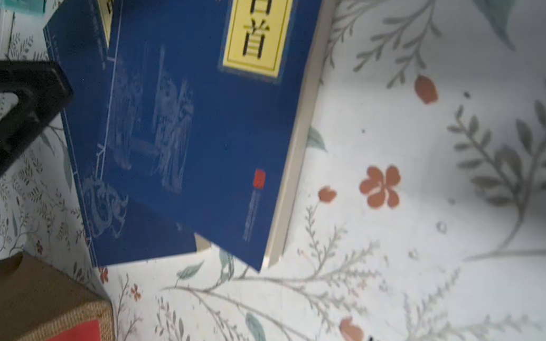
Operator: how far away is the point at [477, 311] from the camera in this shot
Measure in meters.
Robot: Looks like 0.126 meters.
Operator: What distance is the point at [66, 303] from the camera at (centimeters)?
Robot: Approximately 26.5 centimeters.
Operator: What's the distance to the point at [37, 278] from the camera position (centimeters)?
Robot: I'd estimate 31.0 centimeters.
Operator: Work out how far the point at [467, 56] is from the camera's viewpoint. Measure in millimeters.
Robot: About 119 millimeters from the camera.
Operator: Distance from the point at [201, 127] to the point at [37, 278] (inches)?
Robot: Estimated: 9.8 inches.
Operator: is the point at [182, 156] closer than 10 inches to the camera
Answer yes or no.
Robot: Yes
